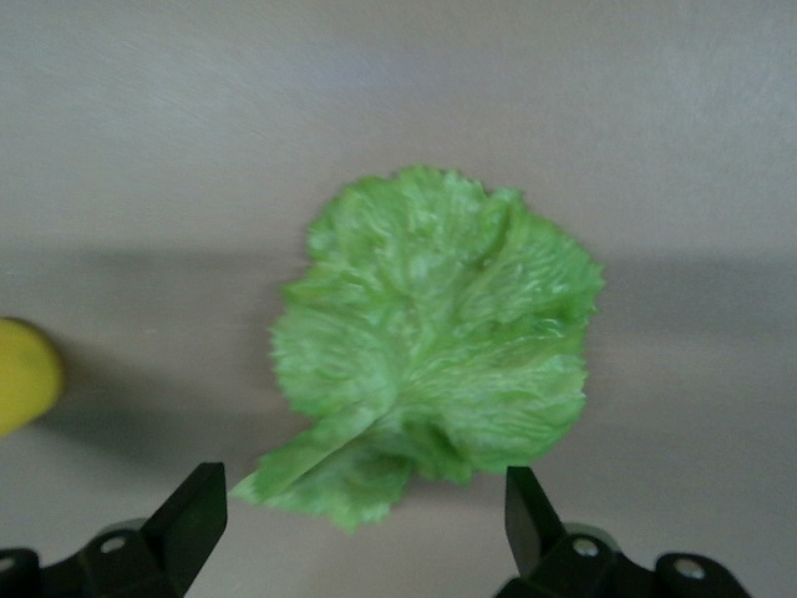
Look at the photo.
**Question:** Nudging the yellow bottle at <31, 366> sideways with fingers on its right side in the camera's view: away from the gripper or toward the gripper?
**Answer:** Away from the gripper.

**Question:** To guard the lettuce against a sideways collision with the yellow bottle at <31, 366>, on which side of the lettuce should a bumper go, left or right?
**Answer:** Left.

